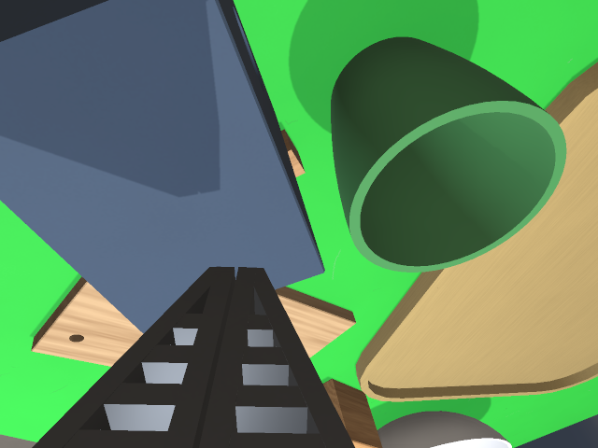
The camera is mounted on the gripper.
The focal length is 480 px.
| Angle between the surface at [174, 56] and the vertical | 90° |
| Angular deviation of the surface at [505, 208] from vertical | 4° |
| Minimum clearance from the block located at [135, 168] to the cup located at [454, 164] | 0.5 in |
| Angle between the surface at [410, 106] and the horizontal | 85° |
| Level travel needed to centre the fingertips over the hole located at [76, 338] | 6.7 in |
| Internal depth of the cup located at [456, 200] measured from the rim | 2.4 in |
